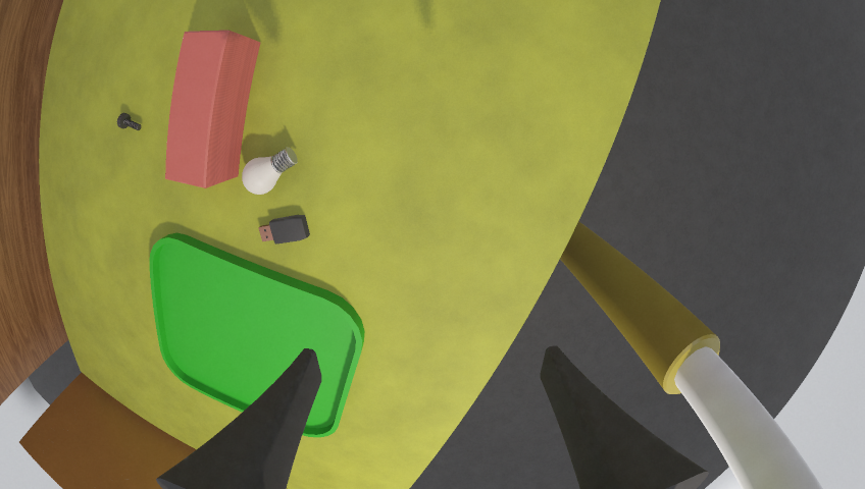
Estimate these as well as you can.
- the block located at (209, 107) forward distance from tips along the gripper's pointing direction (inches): 3.8
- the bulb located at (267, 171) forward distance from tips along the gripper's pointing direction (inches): 4.7
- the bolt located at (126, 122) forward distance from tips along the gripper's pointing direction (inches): 5.2
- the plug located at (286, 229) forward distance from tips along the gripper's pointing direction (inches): 5.2
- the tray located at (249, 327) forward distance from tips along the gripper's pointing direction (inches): 5.5
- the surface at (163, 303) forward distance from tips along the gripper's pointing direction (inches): 5.5
